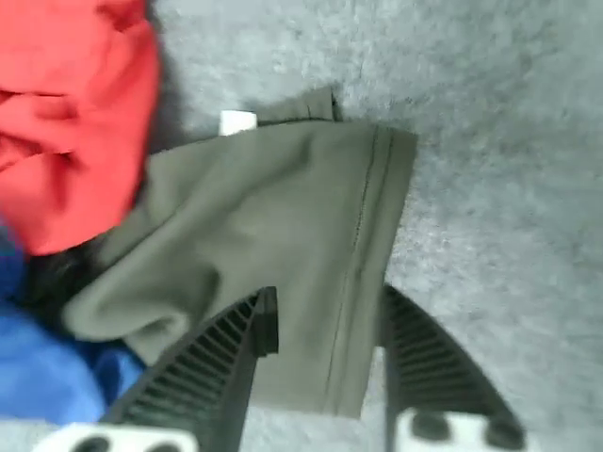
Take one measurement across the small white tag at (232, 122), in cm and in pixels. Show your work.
Physical size ≈ 1.7 cm
Endpoints: (220, 122), (256, 122)
Apparent size = 256 − 220 = 36 px
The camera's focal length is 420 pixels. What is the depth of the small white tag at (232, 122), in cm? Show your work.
Distance from the camera = focal length × physical size / apparent size = 420 × 1.7 / 36 = 19.8 cm
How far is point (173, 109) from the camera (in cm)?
21.1
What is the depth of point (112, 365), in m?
0.212
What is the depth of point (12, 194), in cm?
17.6
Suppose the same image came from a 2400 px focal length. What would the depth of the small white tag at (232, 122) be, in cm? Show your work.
Distance from the camera = focal length × physical size / apparent size = 2400 × 1.7 / 36 = 113.3 cm
